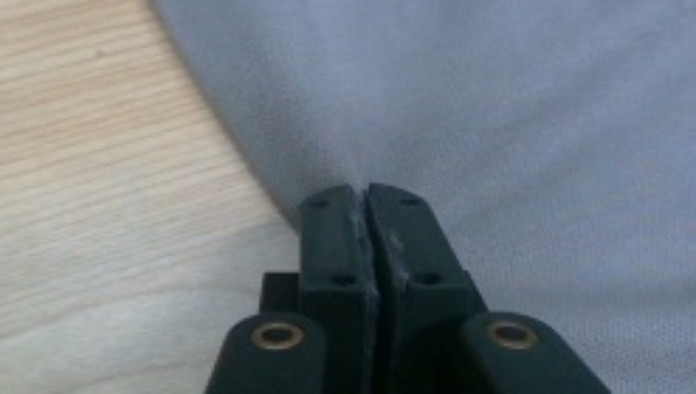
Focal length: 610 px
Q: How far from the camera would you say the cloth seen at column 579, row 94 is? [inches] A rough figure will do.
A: 5 in.
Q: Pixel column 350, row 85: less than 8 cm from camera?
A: No.
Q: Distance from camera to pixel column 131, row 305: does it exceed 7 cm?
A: Yes.
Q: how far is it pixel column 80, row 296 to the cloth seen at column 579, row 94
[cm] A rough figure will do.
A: 10 cm.
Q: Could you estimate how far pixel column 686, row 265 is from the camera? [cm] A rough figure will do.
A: 10 cm.
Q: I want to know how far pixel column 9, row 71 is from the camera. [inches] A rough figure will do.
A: 5 in.
